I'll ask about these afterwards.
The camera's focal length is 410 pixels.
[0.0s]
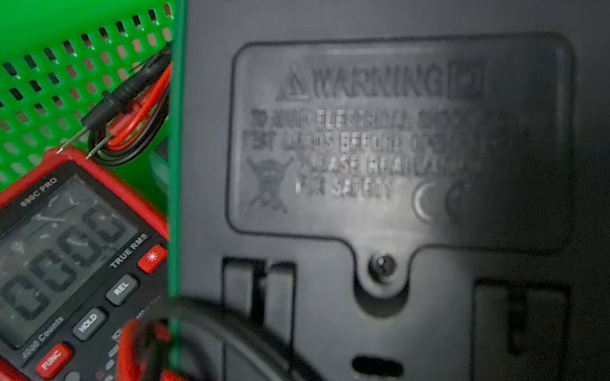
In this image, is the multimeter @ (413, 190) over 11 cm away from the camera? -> No.
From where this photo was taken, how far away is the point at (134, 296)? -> 19.0 cm.
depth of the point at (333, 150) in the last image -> 6.7 cm.
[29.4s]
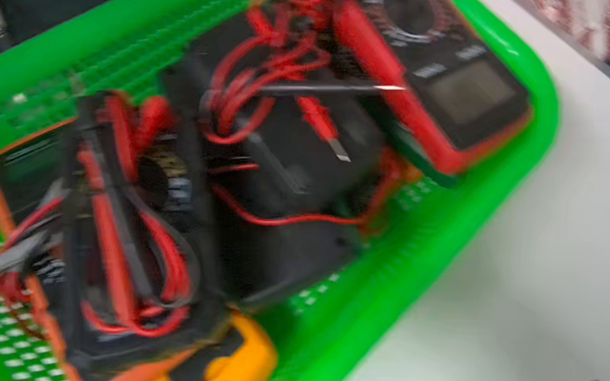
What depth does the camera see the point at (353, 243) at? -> 24.1 cm.
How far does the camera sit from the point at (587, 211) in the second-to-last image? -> 5.2 cm.
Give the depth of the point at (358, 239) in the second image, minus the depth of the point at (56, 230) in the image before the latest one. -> 4.7 cm.
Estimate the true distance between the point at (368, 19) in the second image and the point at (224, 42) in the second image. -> 9.3 cm.
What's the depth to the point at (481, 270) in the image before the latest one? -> 5.9 cm.
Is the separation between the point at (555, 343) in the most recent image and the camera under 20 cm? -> No.
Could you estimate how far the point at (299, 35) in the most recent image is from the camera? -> 23.8 cm.
